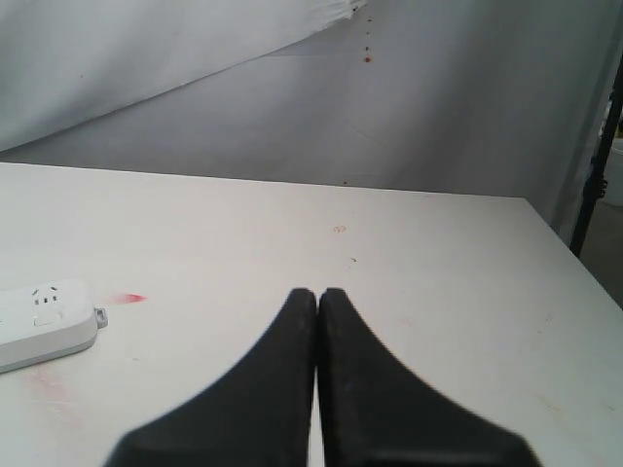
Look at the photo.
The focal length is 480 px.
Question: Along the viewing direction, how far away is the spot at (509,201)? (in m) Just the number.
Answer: 0.694

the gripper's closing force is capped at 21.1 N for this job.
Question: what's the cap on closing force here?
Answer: the closing force is capped at 21.1 N.

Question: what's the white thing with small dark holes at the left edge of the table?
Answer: it looks like the end of a white power strip with an outlet on it.

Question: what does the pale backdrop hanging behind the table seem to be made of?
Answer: fabric or thin sheeting

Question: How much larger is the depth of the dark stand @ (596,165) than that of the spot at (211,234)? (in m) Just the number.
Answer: 0.347

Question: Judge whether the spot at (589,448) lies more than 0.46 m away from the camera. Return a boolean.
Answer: false

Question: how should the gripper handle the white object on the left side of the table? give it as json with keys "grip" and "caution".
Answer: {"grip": "close gently across the narrow sides of the casing", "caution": "keep the fingers away from the holes and don't yank any attached cord"}

